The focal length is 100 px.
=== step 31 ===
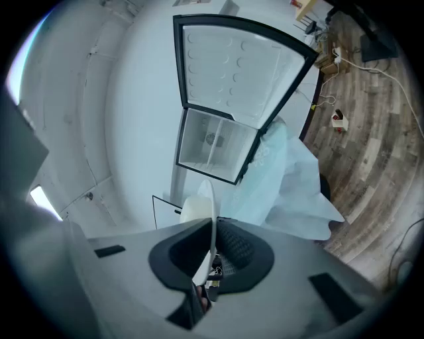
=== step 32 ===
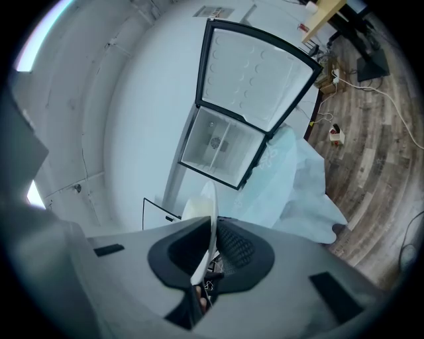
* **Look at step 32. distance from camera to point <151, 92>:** 36.5 in
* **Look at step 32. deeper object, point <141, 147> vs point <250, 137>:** point <141, 147>
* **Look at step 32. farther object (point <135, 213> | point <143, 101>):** point <135, 213>
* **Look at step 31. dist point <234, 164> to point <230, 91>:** 21.3 in
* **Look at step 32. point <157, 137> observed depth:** 42.2 in
